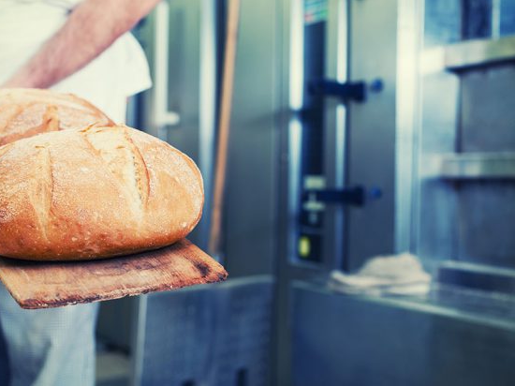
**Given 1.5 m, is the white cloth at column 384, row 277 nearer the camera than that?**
No

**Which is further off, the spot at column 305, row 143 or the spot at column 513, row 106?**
My answer is the spot at column 305, row 143.

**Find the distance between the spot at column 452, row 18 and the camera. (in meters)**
Maybe 2.94 m.

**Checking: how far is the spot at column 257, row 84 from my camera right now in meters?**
It's roughly 3.35 m from the lens.

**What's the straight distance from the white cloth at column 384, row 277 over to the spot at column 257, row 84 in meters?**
My estimate is 0.95 m.

